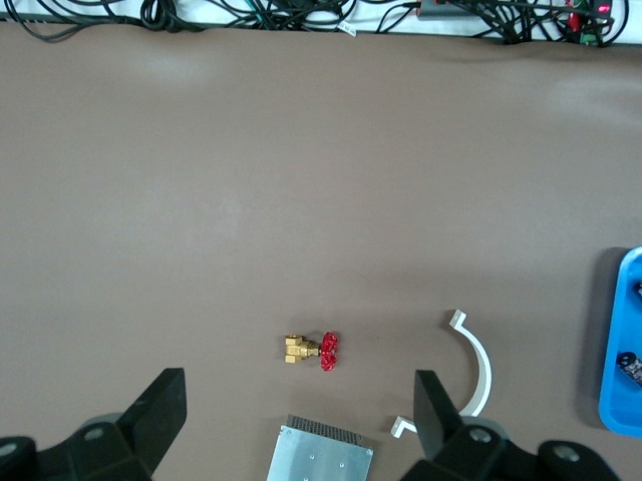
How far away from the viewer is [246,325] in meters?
0.563

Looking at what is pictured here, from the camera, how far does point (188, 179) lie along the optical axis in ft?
1.854

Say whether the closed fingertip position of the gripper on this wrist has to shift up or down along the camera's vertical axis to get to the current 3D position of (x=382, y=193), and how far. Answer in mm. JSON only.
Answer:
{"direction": "up", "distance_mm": 136}

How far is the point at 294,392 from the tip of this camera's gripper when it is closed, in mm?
426

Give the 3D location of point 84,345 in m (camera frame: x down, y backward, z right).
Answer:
(0.147, -0.564, -0.350)

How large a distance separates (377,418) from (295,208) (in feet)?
1.069

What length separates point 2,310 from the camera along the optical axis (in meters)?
0.565

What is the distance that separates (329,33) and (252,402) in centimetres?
55.1

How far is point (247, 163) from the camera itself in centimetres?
56.5

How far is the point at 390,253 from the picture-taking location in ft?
1.846

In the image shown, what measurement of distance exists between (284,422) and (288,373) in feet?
0.236

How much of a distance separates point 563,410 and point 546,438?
0.048 meters

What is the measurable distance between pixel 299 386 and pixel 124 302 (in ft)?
0.926

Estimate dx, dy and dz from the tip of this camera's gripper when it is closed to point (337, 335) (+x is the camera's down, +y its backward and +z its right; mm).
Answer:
(68, -397, 30)

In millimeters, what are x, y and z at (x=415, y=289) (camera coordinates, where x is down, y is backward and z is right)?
(64, -562, 132)

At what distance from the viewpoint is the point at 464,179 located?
1.847ft

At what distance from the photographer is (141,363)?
0.563 m

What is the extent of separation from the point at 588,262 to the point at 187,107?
62.7 centimetres

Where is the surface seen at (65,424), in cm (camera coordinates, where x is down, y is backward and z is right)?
(26.2, -56.2, -37.7)

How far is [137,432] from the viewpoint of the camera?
0.115m

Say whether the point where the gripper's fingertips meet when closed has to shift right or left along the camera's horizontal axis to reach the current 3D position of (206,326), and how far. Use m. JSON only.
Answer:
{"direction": "left", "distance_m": 0.161}

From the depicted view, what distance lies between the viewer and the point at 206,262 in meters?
0.564
